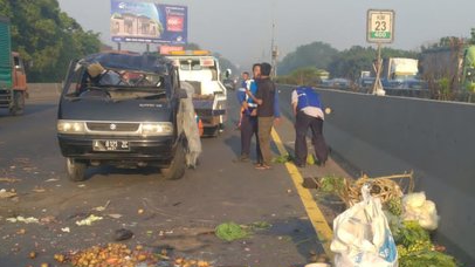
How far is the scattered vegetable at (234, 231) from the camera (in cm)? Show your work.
Edges: (214, 231), (249, 231)
Actual span ~ 37.6 cm
Span in the image = 249 - 214 = 35 px
Focal length ~ 620 px
Distance from the camera = focal length * actual span / span in the image = 620 * 37.6 / 35 = 666.1 cm
